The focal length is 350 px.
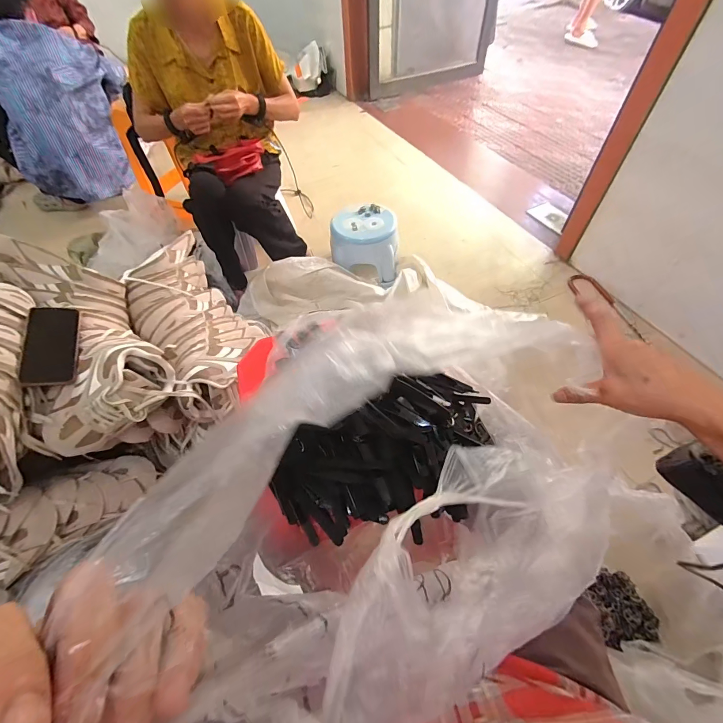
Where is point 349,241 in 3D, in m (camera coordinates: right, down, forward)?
(-0.042, -0.409, 1.185)

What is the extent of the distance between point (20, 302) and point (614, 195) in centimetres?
154.4

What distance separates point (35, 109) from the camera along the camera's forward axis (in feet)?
4.56

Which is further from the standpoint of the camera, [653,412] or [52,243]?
[52,243]

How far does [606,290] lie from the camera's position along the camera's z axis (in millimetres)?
1252

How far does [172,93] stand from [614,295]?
1609mm

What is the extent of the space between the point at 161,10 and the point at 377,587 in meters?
1.50

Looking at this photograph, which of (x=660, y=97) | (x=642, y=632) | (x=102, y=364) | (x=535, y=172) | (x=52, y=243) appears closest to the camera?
(x=102, y=364)

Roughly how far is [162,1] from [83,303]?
949 millimetres

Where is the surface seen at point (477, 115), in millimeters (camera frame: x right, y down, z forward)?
(764, -1628, 2291)

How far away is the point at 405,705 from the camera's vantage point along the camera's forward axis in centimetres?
15.9

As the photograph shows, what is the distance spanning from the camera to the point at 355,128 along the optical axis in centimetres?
214.3

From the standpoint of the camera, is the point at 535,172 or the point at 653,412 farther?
the point at 535,172

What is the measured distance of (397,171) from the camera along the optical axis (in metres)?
1.68

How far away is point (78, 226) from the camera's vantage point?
5.266ft

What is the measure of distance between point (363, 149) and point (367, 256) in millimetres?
1072

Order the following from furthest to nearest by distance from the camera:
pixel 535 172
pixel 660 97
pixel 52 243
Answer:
pixel 535 172 → pixel 52 243 → pixel 660 97

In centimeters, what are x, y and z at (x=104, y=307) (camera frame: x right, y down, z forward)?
(-52.8, -11.0, 71.0)

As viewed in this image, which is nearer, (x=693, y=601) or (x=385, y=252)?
(x=693, y=601)

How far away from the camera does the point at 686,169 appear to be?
3.003ft

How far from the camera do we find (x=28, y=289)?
680 mm

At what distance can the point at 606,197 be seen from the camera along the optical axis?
1.10 meters

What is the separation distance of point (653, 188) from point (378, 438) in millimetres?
1174
